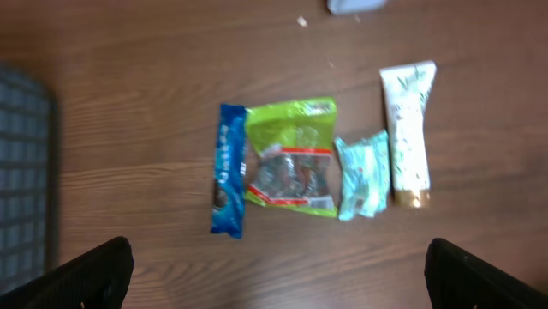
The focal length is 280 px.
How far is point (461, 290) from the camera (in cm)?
7.3
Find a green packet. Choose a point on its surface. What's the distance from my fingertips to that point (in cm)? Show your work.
Where the fingertips would meet: pixel (272, 253), depth ≈ 9.5 cm
Green packet: pixel (289, 125), depth ≈ 41.1 cm
Forward = object depth - fingertip depth = 41.1 - 9.5 = 31.6 cm
Right of the fingertips ≈ 2.3 cm
Down from the fingertips ≈ -7.7 cm
Straight-line distance = sqrt(forward^2 + right^2 + down^2) = sqrt(31.6^2 + 2.3^2 + (-7.7)^2) = 32.6 cm
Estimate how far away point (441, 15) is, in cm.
45.0
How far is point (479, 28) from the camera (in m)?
0.448
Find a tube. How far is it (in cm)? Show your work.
Position in the image: (408, 80)
Edges: (407, 64), (423, 206)
Apparent span = sqrt((423 - 407)^2 + (206 - 64)^2) = 143 px
Physical span ≈ 21.7 cm
Distance = focal length * physical span / apparent span = 280 * 21.7 / 143 = 42.5 cm
